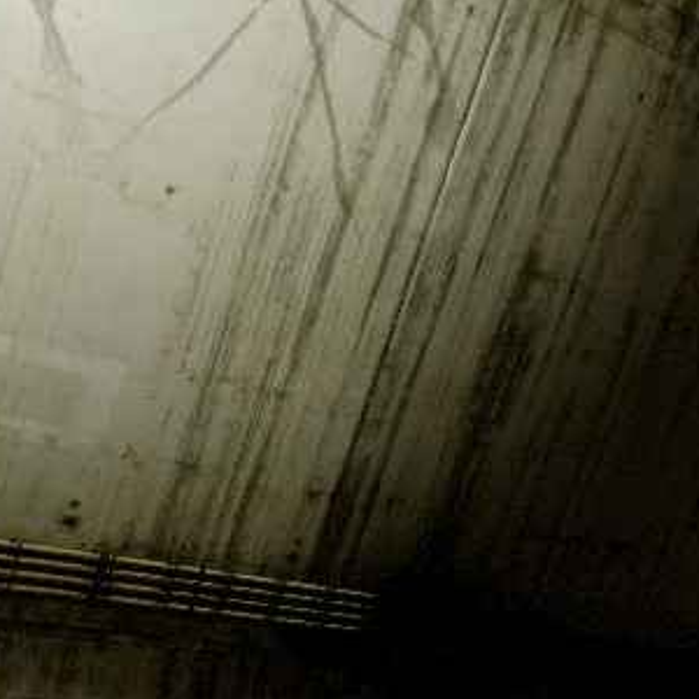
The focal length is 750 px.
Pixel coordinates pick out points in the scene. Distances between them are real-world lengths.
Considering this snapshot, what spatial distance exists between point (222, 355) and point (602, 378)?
8.97 ft

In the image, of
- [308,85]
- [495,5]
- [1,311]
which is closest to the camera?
[1,311]

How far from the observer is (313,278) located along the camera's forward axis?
14.3 feet

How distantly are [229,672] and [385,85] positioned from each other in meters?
3.71

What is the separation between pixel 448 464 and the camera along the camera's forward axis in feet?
16.5

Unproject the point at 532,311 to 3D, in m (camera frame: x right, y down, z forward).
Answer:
(1.19, -0.26, 5.00)

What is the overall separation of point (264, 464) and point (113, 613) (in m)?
1.24

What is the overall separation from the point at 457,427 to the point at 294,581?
1448mm

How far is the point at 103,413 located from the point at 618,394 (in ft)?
11.6

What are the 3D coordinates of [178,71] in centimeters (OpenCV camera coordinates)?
(-90, -146, 381)

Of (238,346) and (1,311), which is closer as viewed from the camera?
(1,311)

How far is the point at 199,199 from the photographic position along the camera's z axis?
4.00 m

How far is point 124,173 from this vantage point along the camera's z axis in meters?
3.83

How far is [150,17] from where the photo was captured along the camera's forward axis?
3703 mm

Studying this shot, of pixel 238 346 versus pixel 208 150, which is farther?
pixel 238 346

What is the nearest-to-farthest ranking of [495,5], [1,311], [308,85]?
[1,311] < [308,85] < [495,5]

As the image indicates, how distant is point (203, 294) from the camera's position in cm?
413

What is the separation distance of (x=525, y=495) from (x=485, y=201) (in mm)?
2080

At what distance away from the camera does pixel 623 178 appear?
5.04 meters

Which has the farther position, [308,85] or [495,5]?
[495,5]

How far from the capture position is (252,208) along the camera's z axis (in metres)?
4.13

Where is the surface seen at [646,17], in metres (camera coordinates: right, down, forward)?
(1.88, -2.13, 4.82)

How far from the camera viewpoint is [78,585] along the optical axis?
13.8 feet
